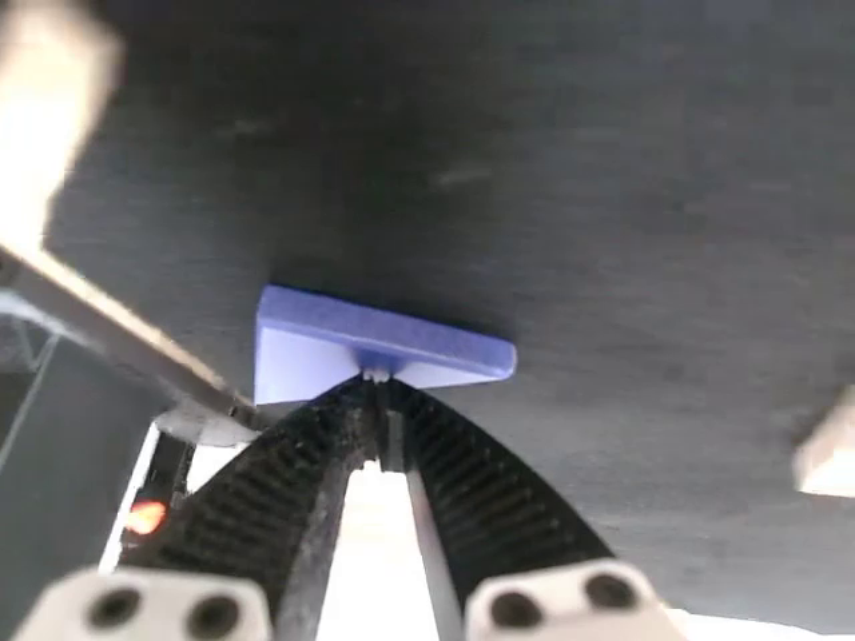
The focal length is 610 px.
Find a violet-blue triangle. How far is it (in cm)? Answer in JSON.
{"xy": [350, 345], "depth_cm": 10.4}
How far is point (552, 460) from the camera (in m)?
0.172
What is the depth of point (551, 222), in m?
0.078
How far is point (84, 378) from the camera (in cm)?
13.5
